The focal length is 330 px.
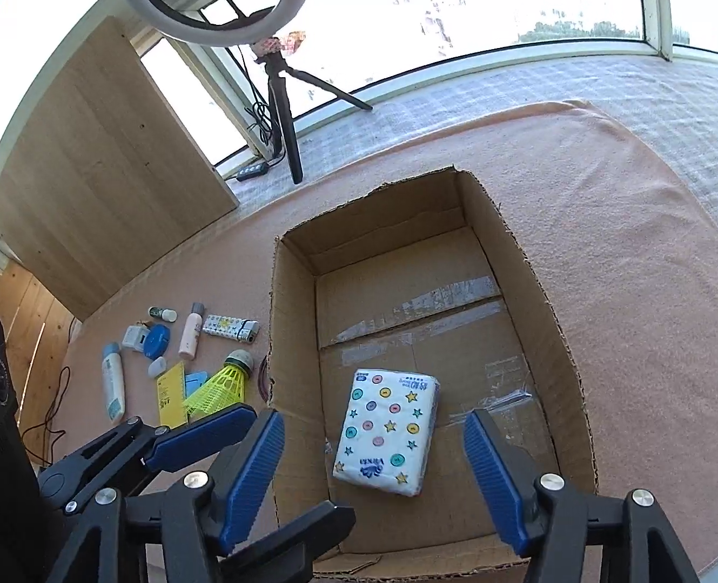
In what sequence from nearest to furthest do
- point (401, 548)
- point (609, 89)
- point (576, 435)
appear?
1. point (576, 435)
2. point (401, 548)
3. point (609, 89)

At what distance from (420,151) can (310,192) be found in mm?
148

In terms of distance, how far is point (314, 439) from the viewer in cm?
21.8

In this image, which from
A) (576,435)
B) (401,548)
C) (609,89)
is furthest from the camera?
(609,89)

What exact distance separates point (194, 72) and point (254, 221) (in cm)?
28.4

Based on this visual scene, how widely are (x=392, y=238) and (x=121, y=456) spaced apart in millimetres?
259

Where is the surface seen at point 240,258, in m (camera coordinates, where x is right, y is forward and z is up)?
(-0.152, 0.408, 0.045)

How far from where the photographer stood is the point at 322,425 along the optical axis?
234mm

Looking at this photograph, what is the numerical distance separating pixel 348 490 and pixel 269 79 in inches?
19.40

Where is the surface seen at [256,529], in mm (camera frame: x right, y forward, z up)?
(-87, 212, -191)

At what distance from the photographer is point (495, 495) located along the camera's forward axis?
0.238 feet

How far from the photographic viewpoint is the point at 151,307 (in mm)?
430

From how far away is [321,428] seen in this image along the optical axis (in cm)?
23.1

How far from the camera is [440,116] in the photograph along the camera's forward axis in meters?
0.419

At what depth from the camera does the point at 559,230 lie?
0.816 feet

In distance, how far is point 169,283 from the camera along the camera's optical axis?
0.470m

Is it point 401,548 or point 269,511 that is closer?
point 401,548

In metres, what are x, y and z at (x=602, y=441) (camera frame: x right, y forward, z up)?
(0.156, 0.155, -0.091)

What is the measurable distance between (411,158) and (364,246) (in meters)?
0.157

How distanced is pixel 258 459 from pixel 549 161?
36.5 cm

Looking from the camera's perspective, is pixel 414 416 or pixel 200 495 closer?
pixel 200 495

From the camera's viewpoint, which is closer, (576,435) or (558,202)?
(576,435)

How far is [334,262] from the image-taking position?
12.16 inches
